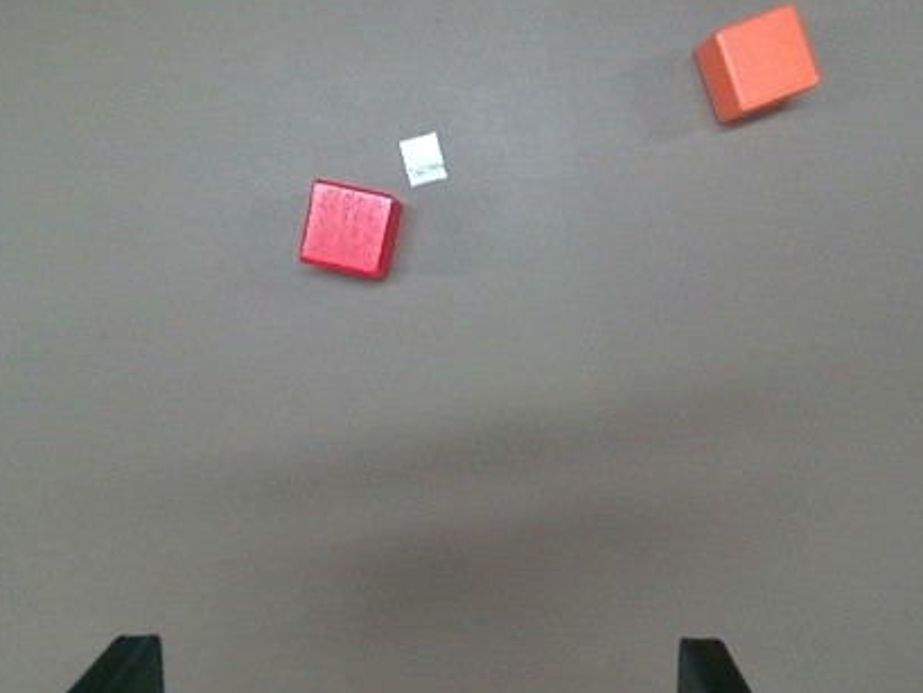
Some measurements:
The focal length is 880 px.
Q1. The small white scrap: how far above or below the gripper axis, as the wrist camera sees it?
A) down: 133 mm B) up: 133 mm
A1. B) up: 133 mm

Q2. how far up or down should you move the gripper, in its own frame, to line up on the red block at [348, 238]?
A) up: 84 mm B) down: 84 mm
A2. A) up: 84 mm

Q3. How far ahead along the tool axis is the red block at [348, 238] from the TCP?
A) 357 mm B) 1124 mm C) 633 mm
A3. A) 357 mm

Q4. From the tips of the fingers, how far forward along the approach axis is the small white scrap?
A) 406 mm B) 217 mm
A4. A) 406 mm

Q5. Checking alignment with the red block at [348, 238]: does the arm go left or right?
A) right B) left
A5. B) left

